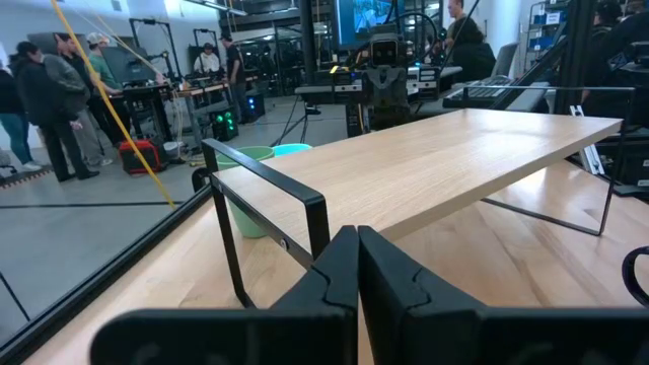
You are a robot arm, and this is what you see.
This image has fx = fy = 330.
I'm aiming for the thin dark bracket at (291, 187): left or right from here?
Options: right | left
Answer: left
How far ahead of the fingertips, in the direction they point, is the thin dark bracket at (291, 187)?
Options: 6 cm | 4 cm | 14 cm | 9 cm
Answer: 6 cm
